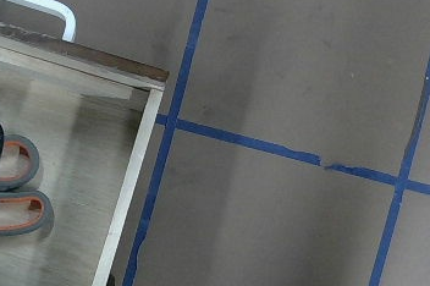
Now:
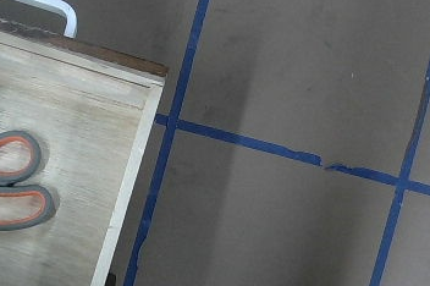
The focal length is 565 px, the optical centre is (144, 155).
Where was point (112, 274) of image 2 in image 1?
[112, 278]
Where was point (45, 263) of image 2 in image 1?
[44, 268]
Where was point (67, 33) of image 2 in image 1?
[66, 37]
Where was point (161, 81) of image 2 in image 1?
[162, 86]
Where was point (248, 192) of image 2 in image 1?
[247, 193]
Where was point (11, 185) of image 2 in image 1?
[9, 190]
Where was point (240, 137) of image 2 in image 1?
[240, 137]
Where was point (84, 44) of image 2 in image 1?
[84, 48]
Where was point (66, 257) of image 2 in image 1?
[66, 261]
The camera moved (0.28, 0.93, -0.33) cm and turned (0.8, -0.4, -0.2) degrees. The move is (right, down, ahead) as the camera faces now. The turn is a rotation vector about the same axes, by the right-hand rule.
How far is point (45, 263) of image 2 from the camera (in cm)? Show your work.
Match in image 1: (44, 268)
Lens distortion: small
Corrected for the turn = (44, 268) rotated by (-0.8, 0.4, 0.2) degrees = (47, 276)
Parallax in y = 276 - 263 = 13 px
Pixels from centre = 276 - 155 = 121 px
Depth = (focal length × move down - pixels from centre × move ahead) / parallax = (565 × 0.93 - 121 × (-0.33)) / 13 = (525.45 - (-39.93)) / 13 = 565.38 / 13 = 43.5 cm
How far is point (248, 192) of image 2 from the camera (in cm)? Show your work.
Match in image 1: (247, 193)
Lens distortion: small
Corrected for the turn = (247, 193) rotated by (-0.8, 0.4, 0.2) degrees = (251, 201)
Parallax in y = 201 - 192 = 9 px, too small to triangulate
Depth ≈ 56.1 cm
